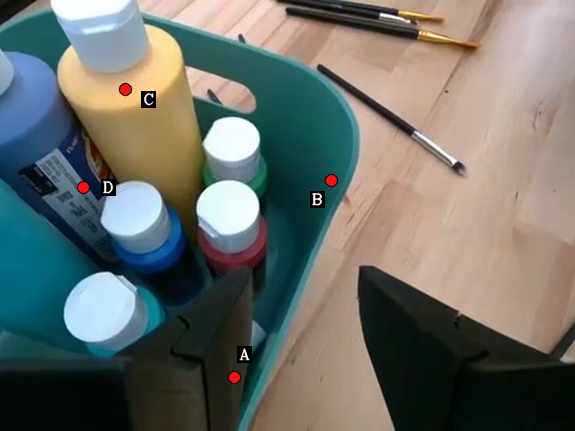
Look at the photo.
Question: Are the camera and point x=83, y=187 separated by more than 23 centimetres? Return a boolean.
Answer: false

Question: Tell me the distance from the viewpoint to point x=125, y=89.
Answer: around 14.2 centimetres

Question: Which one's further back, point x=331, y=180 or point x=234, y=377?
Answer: point x=331, y=180

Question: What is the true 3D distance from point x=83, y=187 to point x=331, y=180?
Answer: around 11.6 centimetres

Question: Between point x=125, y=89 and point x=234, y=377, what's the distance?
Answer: around 11.3 centimetres

